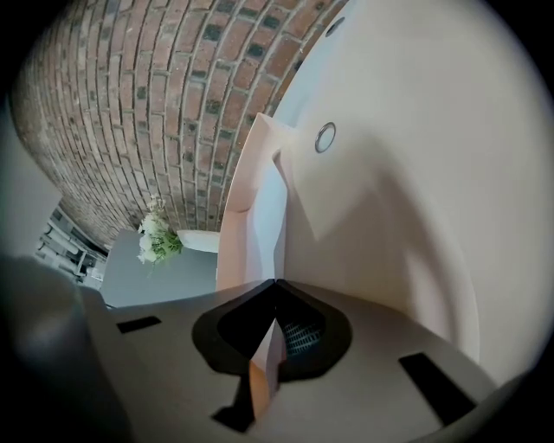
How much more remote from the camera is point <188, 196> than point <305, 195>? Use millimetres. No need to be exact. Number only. 407
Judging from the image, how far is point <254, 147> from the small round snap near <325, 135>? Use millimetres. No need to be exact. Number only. 106
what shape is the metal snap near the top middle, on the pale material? The snap is round, like a ring.
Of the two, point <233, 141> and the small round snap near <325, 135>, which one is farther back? point <233, 141>
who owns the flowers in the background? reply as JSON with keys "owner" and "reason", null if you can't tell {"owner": null, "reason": "The photo doesn't show who owns the flowers."}
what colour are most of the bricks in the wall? Most of the bricks are reddish-brown.
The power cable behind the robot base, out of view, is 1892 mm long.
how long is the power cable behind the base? The power cable is 1892 mm long.
